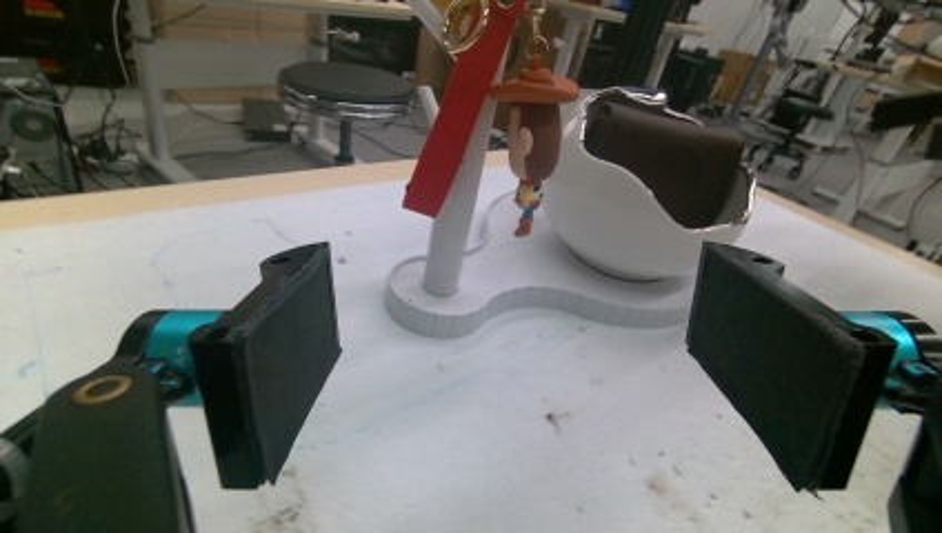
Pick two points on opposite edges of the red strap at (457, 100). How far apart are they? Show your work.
Physical size ≈ 1.5 cm
Edges: (444, 95), (477, 109)
Apparent size = √((477 - 444)² + (109 - 95)²) = 36 px
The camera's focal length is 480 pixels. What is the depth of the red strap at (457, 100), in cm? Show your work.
Distance = focal length × physical size / apparent size = 480 × 1.5 / 36 = 20.0 cm
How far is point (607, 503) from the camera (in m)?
0.191
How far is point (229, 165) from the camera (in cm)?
168.7
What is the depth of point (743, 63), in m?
3.641
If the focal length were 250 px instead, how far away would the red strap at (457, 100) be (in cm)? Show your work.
Distance = focal length × physical size / apparent size = 250 × 1.5 / 36 = 10.4 cm
